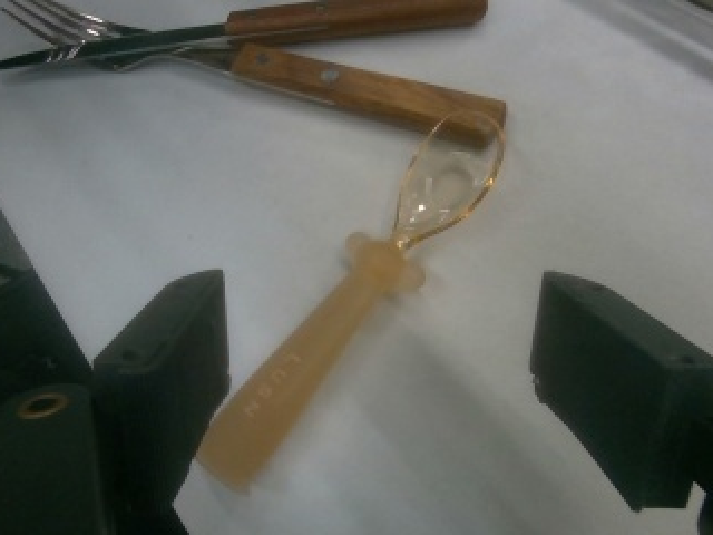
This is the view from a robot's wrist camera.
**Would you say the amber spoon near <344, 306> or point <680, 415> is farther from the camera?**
The amber spoon near <344, 306>.

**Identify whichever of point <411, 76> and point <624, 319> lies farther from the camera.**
Point <411, 76>.

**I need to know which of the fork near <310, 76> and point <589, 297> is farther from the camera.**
The fork near <310, 76>.

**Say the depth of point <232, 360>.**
14.6cm.

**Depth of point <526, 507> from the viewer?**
12.5cm.

